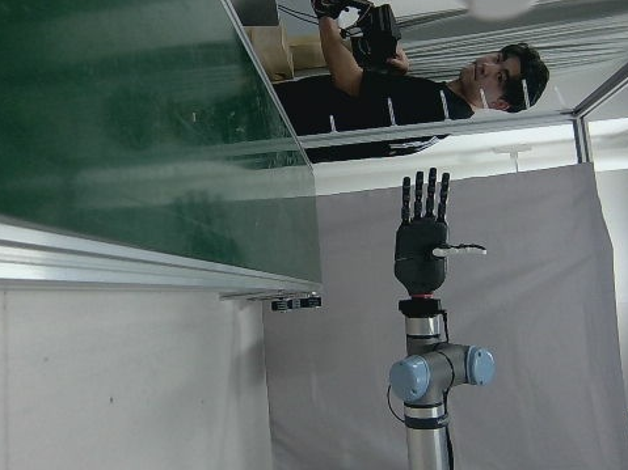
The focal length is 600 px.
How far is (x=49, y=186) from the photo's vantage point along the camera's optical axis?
23.1 cm

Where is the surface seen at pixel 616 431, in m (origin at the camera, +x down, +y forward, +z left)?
(0.503, 1.575, -0.776)

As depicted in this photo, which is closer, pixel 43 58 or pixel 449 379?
pixel 43 58

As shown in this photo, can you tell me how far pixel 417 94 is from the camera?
72.73 inches

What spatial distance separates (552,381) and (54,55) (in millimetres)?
1610

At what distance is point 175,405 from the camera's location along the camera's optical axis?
939 millimetres

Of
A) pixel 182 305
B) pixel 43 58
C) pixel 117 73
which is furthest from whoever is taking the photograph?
pixel 182 305

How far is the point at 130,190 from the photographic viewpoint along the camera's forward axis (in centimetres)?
31.0

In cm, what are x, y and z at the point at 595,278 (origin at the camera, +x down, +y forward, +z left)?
(11.4, 161.5, -74.8)

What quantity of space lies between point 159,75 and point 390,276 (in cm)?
135.7

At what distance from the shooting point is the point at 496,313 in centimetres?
163.8

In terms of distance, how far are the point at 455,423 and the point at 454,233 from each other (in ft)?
1.65

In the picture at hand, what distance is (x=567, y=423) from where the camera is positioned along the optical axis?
158.6cm

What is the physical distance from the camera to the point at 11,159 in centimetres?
20.6

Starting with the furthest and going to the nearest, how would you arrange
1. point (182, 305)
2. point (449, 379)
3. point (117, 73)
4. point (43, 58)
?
point (449, 379), point (182, 305), point (117, 73), point (43, 58)

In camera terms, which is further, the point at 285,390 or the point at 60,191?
the point at 285,390

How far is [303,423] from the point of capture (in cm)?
165.8

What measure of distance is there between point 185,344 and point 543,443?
105.1cm

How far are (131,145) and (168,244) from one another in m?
0.07

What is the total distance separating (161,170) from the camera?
0.36 m

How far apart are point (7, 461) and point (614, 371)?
150.2cm

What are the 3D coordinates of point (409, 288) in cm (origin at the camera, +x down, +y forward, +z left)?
(11.6, 131.2, -20.6)

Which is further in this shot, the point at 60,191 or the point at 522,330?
the point at 522,330
